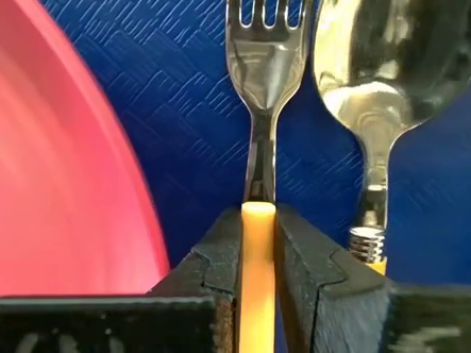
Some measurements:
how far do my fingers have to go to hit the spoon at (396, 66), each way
Right: 0.036 m, up: 0.047 m and forward: 0.000 m

